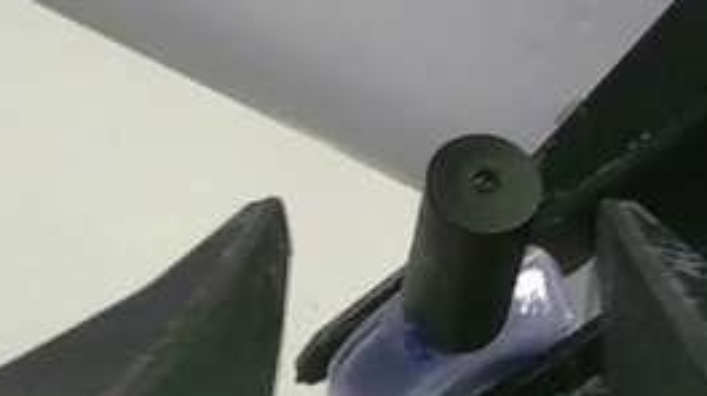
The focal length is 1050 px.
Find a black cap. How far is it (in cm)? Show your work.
Pixel: (486, 180)
Edges: (416, 227), (522, 258)
Apparent size = sqrt((522 - 416)^2 + (258 - 227)^2) = 110 px
Physical size ≈ 1.4 cm
Distance = focal length * physical size / apparent size = 1050 * 1.4 / 110 = 13.4 cm
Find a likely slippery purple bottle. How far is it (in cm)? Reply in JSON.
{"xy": [480, 306], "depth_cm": 14.5}
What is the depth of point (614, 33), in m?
0.74
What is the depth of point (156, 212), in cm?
68.0
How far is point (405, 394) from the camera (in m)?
0.16
